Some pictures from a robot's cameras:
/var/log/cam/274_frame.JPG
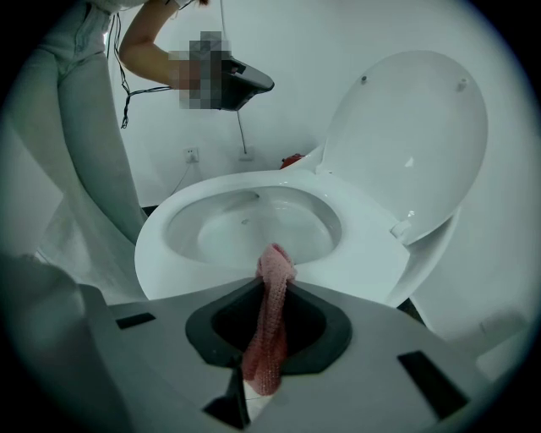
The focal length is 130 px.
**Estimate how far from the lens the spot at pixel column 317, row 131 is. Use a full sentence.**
The camera is separated from the spot at pixel column 317, row 131 by 794 mm.

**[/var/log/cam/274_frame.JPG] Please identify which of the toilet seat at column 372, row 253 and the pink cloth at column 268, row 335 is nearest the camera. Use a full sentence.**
Checking the toilet seat at column 372, row 253 against the pink cloth at column 268, row 335, the one with less depth is the pink cloth.

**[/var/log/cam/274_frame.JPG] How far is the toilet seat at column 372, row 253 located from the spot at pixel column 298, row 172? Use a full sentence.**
A string stretched from the toilet seat at column 372, row 253 to the spot at pixel column 298, row 172 would measure 301 mm.

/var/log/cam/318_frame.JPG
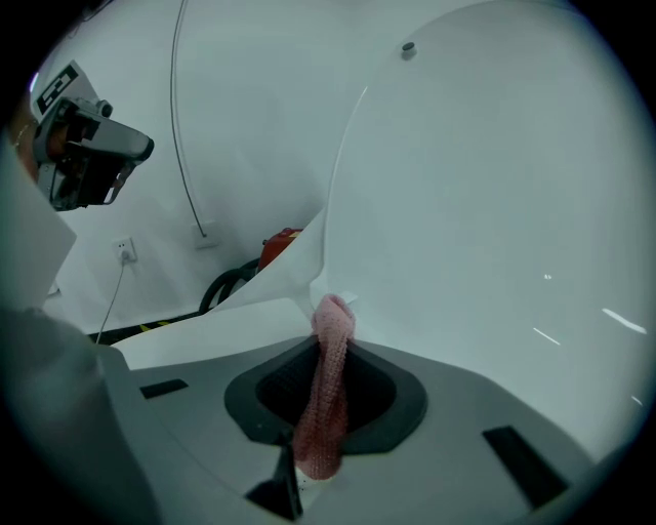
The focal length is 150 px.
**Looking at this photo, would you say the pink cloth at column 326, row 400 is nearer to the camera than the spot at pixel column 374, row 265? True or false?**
true

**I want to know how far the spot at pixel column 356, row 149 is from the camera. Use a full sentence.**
Relative to the camera, the spot at pixel column 356, row 149 sits at a depth of 139 mm.

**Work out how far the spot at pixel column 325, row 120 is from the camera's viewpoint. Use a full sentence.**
The picture puts the spot at pixel column 325, row 120 at a depth of 573 mm.

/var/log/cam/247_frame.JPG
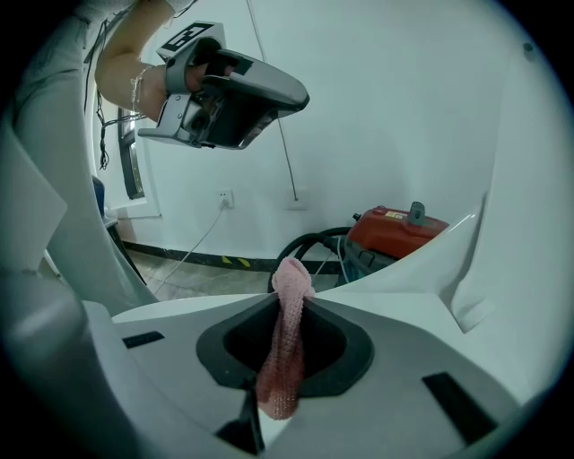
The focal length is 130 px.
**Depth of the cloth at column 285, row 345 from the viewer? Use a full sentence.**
As far as I can tell, the cloth at column 285, row 345 is 66 mm from the camera.

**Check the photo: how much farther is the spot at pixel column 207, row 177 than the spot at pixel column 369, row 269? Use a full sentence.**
The additional distance from the camera to the spot at pixel column 207, row 177, beyond the spot at pixel column 369, row 269, is 307 mm.

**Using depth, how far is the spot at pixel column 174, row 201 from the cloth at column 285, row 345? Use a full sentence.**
The distance from the spot at pixel column 174, row 201 to the cloth at column 285, row 345 is 934 mm.

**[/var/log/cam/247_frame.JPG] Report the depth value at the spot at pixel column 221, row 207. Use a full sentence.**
From the lens, the spot at pixel column 221, row 207 is about 650 mm away.

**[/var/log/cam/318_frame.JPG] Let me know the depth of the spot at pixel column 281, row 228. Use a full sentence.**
The camera is separated from the spot at pixel column 281, row 228 by 671 mm.

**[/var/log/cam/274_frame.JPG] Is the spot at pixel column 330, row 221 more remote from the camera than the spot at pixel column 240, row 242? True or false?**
false

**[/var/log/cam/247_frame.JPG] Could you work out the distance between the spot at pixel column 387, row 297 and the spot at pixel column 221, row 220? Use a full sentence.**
The distance from the spot at pixel column 387, row 297 to the spot at pixel column 221, row 220 is 737 mm.

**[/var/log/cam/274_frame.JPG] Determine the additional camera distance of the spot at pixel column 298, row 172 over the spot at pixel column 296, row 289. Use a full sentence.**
From the viewpoint, the spot at pixel column 298, row 172 is farther than the spot at pixel column 296, row 289 by approximately 307 mm.

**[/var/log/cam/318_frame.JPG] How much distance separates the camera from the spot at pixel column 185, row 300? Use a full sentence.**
From the lens, the spot at pixel column 185, row 300 is about 520 mm away.

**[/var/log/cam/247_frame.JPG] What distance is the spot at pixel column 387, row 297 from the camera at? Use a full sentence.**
As far as I can tell, the spot at pixel column 387, row 297 is 104 mm from the camera.

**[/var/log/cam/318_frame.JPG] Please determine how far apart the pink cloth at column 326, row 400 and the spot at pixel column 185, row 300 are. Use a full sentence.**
A string stretched from the pink cloth at column 326, row 400 to the spot at pixel column 185, row 300 would measure 771 mm.

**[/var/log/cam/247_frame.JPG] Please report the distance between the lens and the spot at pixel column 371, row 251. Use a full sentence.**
The range from the camera to the spot at pixel column 371, row 251 is 312 mm.

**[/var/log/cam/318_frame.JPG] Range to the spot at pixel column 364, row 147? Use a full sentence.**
The z-distance from the camera to the spot at pixel column 364, row 147 is 132 mm.

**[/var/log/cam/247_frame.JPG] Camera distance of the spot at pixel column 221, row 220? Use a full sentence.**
In camera coordinates, the spot at pixel column 221, row 220 has a depth of 681 mm.

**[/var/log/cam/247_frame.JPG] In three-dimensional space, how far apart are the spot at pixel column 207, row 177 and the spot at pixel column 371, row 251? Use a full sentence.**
The actual distance between the spot at pixel column 207, row 177 and the spot at pixel column 371, row 251 is close to 748 mm.

